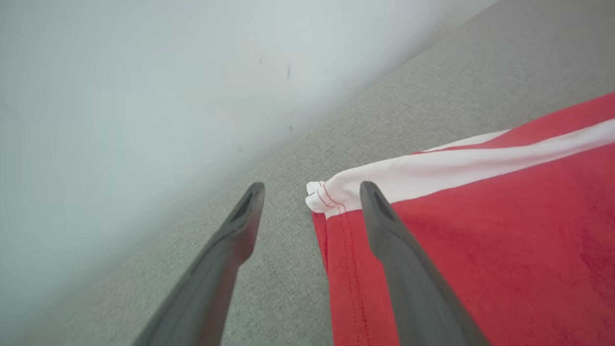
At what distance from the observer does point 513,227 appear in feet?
0.469

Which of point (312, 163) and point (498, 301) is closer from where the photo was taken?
point (498, 301)

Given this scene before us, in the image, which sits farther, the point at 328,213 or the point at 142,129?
the point at 142,129

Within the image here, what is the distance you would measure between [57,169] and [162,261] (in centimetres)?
18.8

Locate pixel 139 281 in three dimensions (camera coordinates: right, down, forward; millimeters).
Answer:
(-135, 87, 180)

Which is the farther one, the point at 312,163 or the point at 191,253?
the point at 312,163

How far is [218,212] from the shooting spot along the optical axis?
0.211m

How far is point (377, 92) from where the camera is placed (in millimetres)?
277

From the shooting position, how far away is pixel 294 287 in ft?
0.502

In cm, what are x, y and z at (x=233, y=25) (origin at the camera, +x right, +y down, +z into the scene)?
(-8.5, -16.9, 27.1)

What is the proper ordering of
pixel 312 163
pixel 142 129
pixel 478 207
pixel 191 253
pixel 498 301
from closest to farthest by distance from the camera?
1. pixel 498 301
2. pixel 478 207
3. pixel 191 253
4. pixel 312 163
5. pixel 142 129

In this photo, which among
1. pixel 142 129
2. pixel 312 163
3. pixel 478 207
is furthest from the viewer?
pixel 142 129

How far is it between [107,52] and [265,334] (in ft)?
0.951

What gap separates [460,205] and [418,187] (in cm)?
3.0

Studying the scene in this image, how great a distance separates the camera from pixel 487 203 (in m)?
0.155

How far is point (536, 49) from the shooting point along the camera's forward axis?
0.272 meters

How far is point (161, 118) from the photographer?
0.279m

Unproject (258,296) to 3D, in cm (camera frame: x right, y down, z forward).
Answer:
(-3.3, 8.4, 15.3)

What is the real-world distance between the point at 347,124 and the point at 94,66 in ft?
0.851

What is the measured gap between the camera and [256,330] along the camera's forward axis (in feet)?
0.460

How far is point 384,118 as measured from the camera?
0.244m

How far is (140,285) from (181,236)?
4.6cm

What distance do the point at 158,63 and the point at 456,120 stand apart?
1.031 ft
